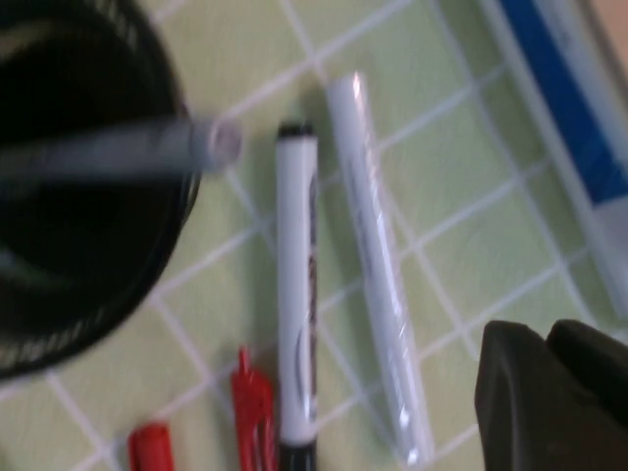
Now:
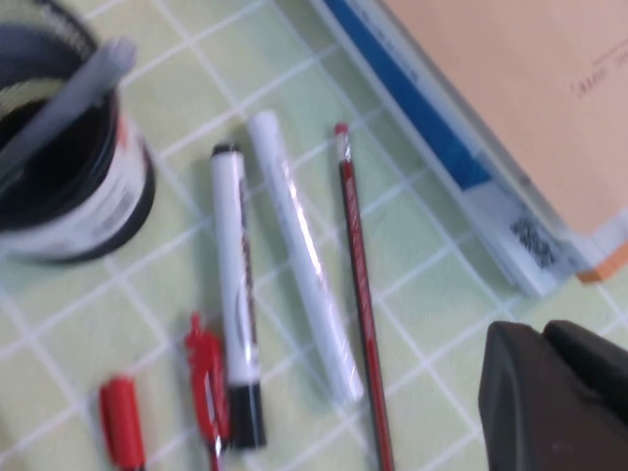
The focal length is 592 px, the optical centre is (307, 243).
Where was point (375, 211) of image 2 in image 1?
[474, 216]
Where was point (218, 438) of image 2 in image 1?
out of view
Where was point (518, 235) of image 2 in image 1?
out of view
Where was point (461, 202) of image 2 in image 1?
[586, 218]
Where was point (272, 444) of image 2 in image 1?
out of view
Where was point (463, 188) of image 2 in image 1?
[594, 205]
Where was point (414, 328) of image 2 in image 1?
hidden
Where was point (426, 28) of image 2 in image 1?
out of view
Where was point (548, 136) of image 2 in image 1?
out of view
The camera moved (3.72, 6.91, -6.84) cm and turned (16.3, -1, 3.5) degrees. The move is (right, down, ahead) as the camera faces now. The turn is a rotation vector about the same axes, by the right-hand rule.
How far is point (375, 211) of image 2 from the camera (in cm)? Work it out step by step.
Match in image 1: (474, 216)
Lens distortion: small
With the camera's turn undone = (474, 216) rotated by (-16.3, 1, -3.5) degrees = (493, 376)
Shift in y = 376 - 211 = 165 px
Pixels from centre = 376 - 243 = 133 px
Depth = (focal length * move down - pixels from centre * move ahead) / shift = (592 * 6.91 - 133 * (-6.84)) / 165 = (4090.72 - (-909.72)) / 165 = 5000.44 / 165 = 30.3 cm
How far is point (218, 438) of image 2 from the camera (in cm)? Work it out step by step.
Match in image 1: out of view, so can't triangulate
Depth: about 26.6 cm
